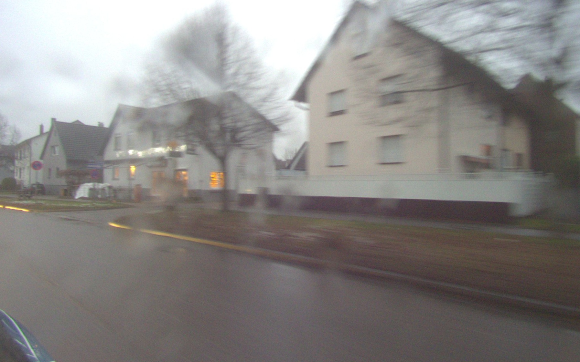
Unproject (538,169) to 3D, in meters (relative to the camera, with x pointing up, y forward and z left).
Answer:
(0.53, 14.73, -11.02)

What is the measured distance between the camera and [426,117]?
1431cm

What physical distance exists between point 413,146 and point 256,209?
25.1 ft

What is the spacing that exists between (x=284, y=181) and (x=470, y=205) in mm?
8539

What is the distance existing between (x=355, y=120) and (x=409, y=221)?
906 cm

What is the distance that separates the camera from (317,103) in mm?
18771

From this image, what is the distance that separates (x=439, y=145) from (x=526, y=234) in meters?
7.61

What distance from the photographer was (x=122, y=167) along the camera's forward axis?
3052 centimetres

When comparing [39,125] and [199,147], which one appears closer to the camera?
[199,147]

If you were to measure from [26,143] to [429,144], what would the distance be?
54474 millimetres

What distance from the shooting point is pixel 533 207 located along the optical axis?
12.5m

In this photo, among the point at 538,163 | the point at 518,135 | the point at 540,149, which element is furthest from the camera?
the point at 540,149

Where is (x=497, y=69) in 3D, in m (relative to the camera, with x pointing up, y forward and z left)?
(1.95, 5.91, -3.73)

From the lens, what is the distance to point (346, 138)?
17.4 metres

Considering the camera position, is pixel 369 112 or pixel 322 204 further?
pixel 369 112

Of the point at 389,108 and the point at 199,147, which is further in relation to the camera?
the point at 199,147

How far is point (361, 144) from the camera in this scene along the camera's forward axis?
54.8ft

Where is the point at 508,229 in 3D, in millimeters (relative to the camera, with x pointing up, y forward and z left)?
(-1066, 7593, -4995)

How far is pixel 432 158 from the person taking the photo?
14.2 meters

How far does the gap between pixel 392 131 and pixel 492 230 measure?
8740mm

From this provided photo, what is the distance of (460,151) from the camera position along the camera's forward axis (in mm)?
15639

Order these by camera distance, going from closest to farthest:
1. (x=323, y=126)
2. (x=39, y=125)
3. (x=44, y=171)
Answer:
(x=323, y=126), (x=44, y=171), (x=39, y=125)

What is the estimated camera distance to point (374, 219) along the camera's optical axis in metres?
9.54
